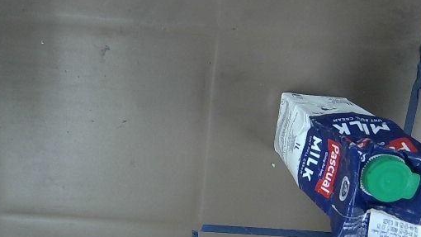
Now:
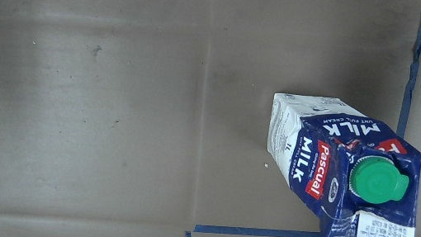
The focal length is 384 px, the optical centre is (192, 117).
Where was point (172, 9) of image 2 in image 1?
[179, 9]
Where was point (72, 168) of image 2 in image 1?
[79, 168]
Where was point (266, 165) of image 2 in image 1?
[273, 165]
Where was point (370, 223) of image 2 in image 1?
[381, 221]
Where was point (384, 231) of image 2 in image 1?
[395, 229]
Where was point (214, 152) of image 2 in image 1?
[221, 152]
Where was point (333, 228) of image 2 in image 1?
[344, 226]
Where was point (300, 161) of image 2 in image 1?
[309, 160]
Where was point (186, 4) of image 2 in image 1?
[194, 4]
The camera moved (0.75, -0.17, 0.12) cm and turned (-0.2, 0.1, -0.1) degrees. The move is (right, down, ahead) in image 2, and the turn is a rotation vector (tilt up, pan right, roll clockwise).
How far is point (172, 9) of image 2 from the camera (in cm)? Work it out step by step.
Match in image 1: (179, 9)
Lens distortion: small
With the camera's turn undone = (179, 9) rotated by (0.2, -0.1, 0.1) degrees = (179, 8)
Shift in x = 179 - 172 = 7 px, too small to triangulate
Estimated depth ≈ 40.6 cm
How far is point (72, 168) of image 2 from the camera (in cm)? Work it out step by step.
Match in image 1: (79, 168)
Lens distortion: small
With the camera's turn undone = (79, 168) rotated by (0.2, -0.1, 0.1) degrees = (78, 166)
Shift in x = 78 - 72 = 6 px, too small to triangulate
Estimated depth ≈ 44.9 cm
